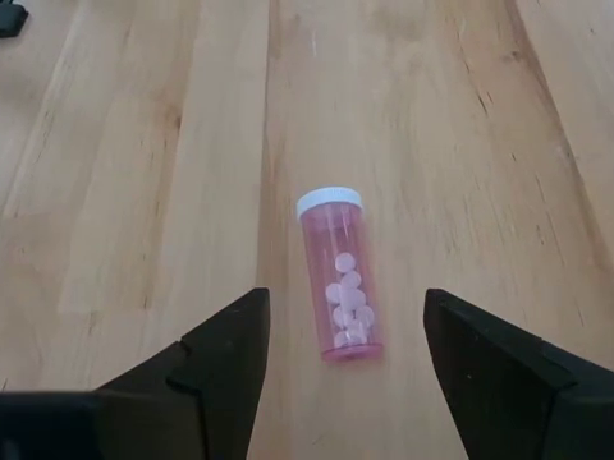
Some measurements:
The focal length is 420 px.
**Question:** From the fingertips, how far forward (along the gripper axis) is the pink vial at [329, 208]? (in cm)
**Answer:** 5.9 cm.

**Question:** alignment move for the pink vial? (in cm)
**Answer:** Left by 0.5 cm and up by 0.7 cm.

